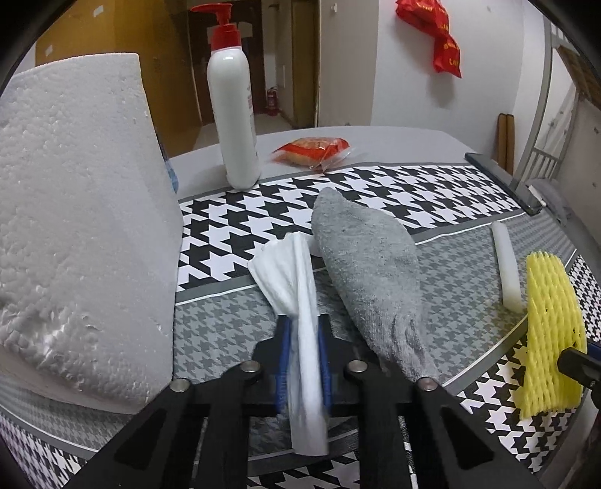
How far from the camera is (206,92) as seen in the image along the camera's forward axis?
2.507 meters

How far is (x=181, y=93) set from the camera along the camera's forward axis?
68.54 inches

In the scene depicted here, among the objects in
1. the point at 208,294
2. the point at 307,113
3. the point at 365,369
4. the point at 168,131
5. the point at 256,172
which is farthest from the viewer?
the point at 307,113

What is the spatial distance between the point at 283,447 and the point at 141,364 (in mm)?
79

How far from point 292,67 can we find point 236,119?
2.639 m

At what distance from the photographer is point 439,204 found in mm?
211

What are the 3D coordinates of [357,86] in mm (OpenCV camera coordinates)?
(322, -1026, 1045)

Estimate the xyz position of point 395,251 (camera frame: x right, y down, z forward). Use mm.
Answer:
(51, -6, 121)

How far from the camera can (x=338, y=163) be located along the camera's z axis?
0.849ft

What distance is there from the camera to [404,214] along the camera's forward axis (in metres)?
0.198

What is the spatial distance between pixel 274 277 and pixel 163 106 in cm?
193.6

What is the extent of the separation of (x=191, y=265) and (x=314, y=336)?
115 mm

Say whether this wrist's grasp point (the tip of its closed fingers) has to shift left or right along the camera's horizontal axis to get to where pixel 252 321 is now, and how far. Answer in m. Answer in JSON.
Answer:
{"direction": "left", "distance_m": 0.030}

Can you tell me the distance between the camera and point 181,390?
0.062 metres

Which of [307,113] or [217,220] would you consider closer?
[217,220]

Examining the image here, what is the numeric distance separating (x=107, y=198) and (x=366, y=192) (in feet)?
0.708

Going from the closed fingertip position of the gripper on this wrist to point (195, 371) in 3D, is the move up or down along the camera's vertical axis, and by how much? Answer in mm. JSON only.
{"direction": "down", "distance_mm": 28}

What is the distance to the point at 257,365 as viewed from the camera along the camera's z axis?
0.079m

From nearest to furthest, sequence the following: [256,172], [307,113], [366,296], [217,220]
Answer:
1. [366,296]
2. [217,220]
3. [256,172]
4. [307,113]

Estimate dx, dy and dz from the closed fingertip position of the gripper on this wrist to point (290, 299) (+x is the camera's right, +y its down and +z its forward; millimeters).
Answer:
(-7, -13, 0)

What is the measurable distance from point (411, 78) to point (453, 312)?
1380 mm

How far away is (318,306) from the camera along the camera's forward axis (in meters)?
0.137

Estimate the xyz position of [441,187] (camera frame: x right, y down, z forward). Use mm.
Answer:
(168, -89, 233)

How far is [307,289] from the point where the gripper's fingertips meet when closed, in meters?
0.022

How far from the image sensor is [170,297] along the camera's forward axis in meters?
0.134

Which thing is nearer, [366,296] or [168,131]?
[366,296]

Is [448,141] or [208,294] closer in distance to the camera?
[208,294]
